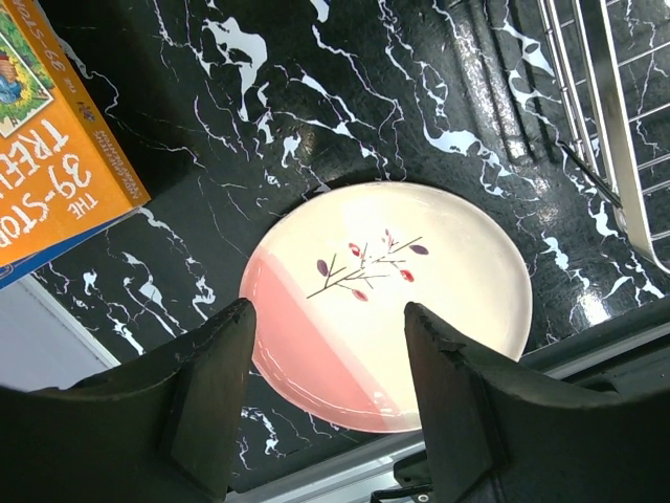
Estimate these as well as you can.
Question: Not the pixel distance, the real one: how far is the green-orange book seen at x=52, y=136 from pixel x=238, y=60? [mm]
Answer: 109 millimeters.

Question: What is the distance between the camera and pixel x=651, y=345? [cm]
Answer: 30.8 centimeters.

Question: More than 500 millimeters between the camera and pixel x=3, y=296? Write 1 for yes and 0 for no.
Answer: 0

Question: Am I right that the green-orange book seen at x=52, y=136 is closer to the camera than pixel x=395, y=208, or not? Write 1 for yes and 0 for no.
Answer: 1

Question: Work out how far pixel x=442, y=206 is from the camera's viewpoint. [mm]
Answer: 261 millimeters.

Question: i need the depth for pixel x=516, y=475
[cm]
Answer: 6.3 centimeters.

